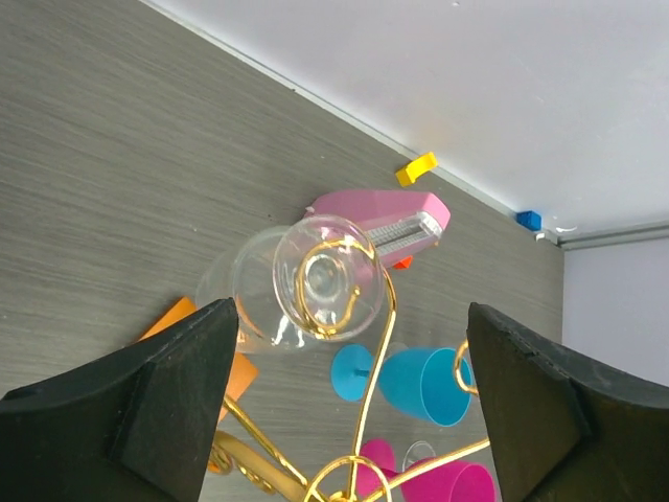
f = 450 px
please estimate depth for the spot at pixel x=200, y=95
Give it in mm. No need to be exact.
533 millimeters
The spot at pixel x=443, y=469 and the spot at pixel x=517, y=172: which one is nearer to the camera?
The spot at pixel x=443, y=469
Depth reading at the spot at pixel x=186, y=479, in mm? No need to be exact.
107 millimeters
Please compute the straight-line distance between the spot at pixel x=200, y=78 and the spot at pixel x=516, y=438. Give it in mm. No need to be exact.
536 millimeters
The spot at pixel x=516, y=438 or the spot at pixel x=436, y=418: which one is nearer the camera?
The spot at pixel x=516, y=438
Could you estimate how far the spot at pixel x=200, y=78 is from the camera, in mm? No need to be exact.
535 millimeters
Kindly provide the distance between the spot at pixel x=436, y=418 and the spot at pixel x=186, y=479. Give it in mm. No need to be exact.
425 millimeters
